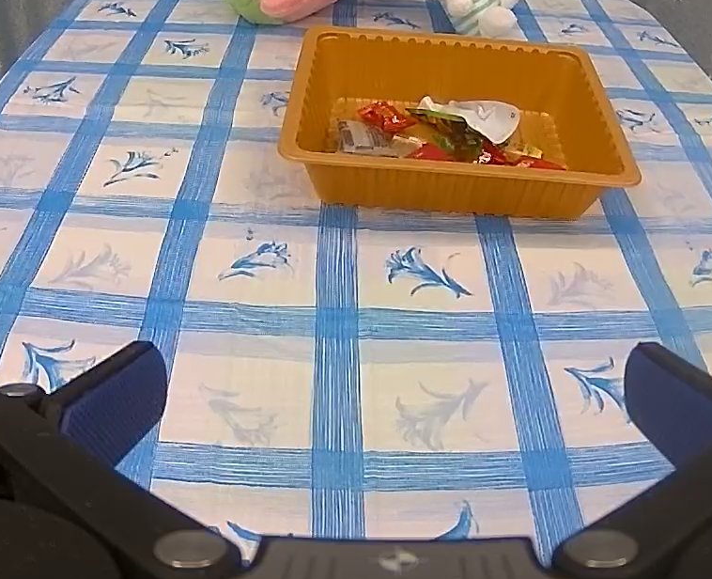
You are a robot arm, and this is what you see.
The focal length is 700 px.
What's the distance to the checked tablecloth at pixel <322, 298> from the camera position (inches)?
18.8
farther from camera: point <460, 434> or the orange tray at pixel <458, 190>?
orange tray at pixel <458, 190>
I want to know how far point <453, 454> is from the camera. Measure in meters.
0.391
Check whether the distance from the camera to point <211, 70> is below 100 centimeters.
yes
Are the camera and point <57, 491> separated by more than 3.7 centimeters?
yes
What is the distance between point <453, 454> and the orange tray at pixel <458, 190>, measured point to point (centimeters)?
21.4
